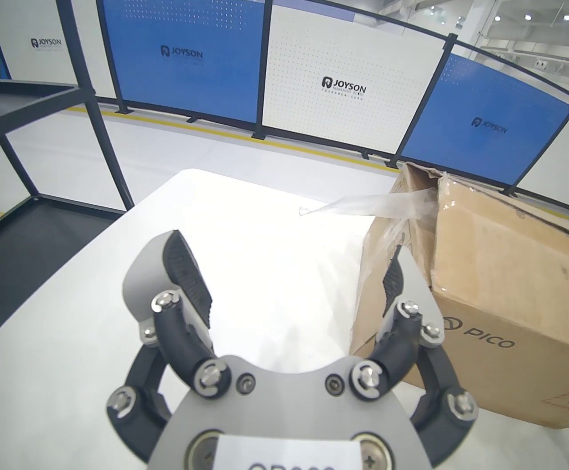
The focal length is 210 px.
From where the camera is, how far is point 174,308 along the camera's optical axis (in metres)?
0.076

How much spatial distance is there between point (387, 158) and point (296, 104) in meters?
1.132

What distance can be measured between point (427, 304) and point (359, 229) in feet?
1.209

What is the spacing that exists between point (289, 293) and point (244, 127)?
2218mm

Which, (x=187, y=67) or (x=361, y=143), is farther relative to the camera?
(x=361, y=143)

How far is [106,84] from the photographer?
1.799 m

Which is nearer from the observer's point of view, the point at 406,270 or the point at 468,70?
the point at 406,270

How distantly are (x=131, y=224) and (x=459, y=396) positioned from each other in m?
0.444

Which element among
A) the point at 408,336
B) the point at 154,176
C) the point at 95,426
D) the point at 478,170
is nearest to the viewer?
the point at 408,336

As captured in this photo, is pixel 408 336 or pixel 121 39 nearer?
pixel 408 336

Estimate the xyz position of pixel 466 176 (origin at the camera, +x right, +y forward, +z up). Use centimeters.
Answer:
(197.8, 228.3, 66.4)

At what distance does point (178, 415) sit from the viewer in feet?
0.177

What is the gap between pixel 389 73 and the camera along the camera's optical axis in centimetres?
179.2

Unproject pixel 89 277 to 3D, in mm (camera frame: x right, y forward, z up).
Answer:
(-276, 277, -58)

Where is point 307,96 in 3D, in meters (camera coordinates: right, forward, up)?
(0.164, 1.961, 1.305)

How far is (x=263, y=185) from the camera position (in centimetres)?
160.6

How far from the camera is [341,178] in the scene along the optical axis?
1.928 metres

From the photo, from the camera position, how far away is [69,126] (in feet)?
5.609

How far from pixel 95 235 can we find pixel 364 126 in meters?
2.298

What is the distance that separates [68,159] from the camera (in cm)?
138.6

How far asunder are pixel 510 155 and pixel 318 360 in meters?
3.093

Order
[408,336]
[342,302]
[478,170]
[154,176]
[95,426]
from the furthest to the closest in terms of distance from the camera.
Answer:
[478,170] → [154,176] → [342,302] → [95,426] → [408,336]

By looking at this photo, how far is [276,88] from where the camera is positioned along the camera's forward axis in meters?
1.913
